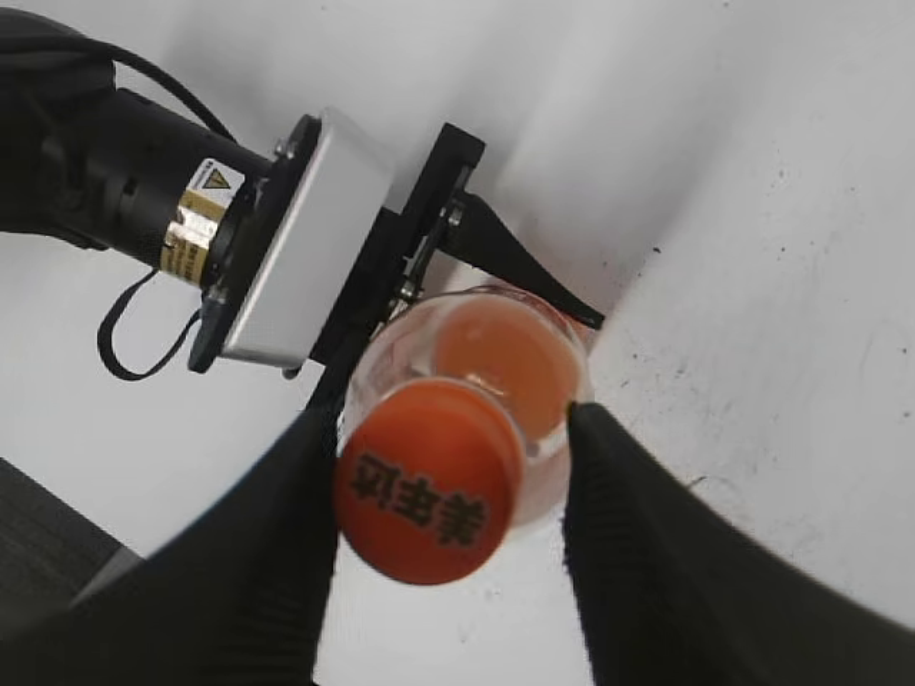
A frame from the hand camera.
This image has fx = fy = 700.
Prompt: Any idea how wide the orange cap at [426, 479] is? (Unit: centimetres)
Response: 2.9 cm

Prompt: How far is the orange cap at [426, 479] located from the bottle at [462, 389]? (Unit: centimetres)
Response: 1.7 cm

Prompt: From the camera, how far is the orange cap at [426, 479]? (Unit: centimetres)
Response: 11.0 cm

